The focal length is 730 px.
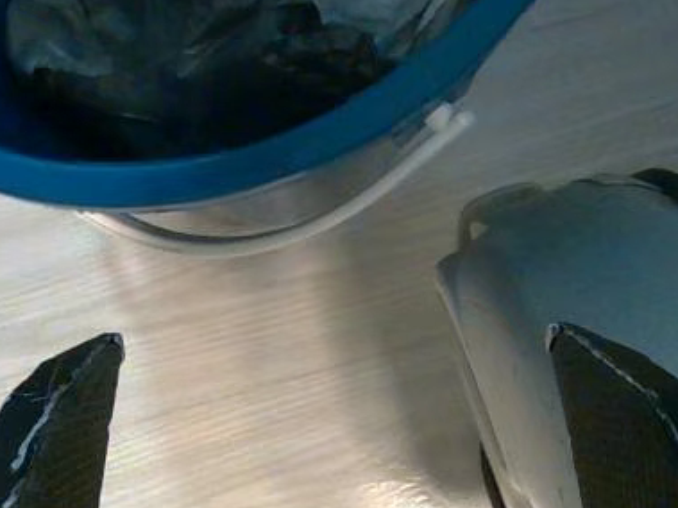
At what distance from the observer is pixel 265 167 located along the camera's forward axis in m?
0.205

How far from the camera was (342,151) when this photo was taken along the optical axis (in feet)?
0.674

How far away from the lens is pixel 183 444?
0.490 meters

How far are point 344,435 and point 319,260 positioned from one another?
119mm

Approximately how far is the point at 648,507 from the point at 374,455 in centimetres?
41.4

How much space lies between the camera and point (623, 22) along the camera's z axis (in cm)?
51.3

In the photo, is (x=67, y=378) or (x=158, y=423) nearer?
(x=67, y=378)

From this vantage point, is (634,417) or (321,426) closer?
(634,417)

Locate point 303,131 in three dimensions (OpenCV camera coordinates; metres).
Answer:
(-0.011, -0.035, 0.206)

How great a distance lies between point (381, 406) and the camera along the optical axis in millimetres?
490

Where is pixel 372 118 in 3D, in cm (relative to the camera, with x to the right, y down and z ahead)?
(0.9, -3.8, 20.6)

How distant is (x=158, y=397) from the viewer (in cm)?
49.5

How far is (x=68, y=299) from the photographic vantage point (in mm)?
504

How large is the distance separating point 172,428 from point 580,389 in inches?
16.77

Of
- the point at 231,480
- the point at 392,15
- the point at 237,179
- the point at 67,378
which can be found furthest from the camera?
the point at 231,480

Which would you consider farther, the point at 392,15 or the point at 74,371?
the point at 392,15

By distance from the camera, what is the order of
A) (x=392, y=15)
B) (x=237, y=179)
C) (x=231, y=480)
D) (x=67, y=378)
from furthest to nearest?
(x=231, y=480)
(x=392, y=15)
(x=237, y=179)
(x=67, y=378)

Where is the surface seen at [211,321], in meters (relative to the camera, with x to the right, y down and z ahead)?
(-0.089, 0.046, 0.499)

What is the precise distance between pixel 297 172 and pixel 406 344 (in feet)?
1.004

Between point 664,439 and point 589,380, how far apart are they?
20mm

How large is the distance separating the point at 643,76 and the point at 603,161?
0.066 meters

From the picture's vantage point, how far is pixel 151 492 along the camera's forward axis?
489 millimetres

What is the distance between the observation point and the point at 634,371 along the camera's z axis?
0.092m
